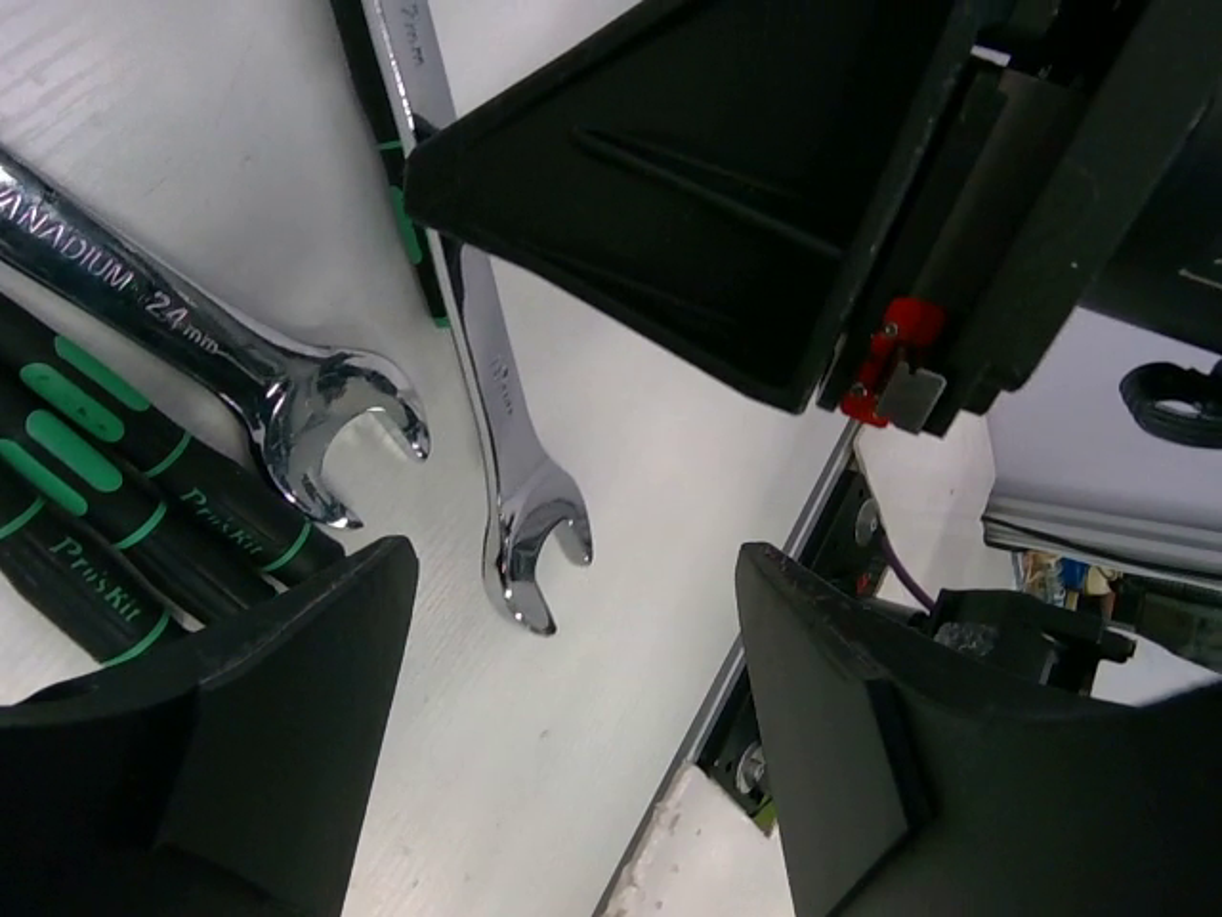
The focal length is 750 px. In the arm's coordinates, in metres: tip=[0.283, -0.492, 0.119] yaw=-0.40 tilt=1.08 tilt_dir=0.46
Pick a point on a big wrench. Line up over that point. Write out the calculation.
Big wrench: pixel (231, 352)
Spot straight below the gripper: (347, 503)
Gap right in the image ≈ -0.031 m
Gap up in the image ≈ 0.040 m
Image right, in the arm's axes = (cos(yaw), sin(yaw)) = (cos(-0.40), sin(-0.40)) = (0.921, -0.389)
Image up, in the arm's axes = (-sin(yaw), cos(yaw)) = (0.389, 0.921)
Move = gap right × image right + gap up × image up = -0.031 × (0.921, -0.389) + 0.040 × (0.389, 0.921) = (-0.013, 0.049) m
New position = tip + move = (0.283, -0.492) + (-0.013, 0.049) = (0.270, -0.443) m
Distance to move = √((-0.013)² + 0.049²) = 0.051 m
Lined up to begin with (within 0.02 m)? 0.051 ≥ 0.02, so no
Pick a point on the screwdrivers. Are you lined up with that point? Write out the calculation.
Screwdrivers: pixel (96, 497)
Spot straight below the gripper: (347, 503)
Gap right in the image ≈ -0.061 m
Gap up in the image ≈ 0.011 m
Image right, in the arm's axes = (cos(yaw), sin(yaw)) = (cos(-0.40), sin(-0.40)) = (0.921, -0.389)
Image up, in the arm's axes = (-sin(yaw), cos(yaw)) = (0.389, 0.921)
Move = gap right × image right + gap up × image up = -0.061 × (0.921, -0.389) + 0.011 × (0.389, 0.921) = (-0.052, 0.034) m
New position = tip + move = (0.283, -0.492) + (-0.052, 0.034) = (0.231, -0.458) m
Distance to move = √((-0.052)² + 0.034²) = 0.062 m
Lined up (within 0.02 m)? 0.062 ≥ 0.02, so no
